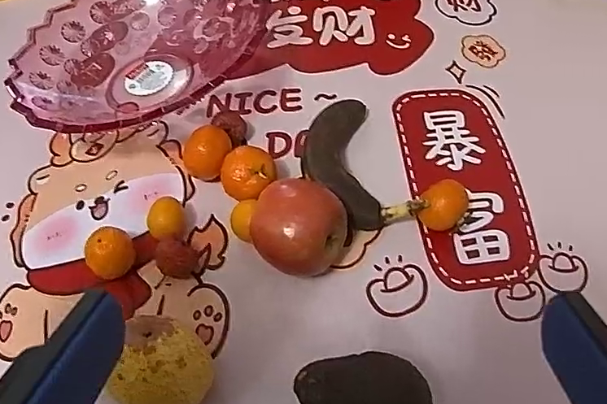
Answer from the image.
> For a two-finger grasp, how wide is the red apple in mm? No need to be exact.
64mm.
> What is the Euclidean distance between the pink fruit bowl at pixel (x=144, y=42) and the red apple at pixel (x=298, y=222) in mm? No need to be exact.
338mm.
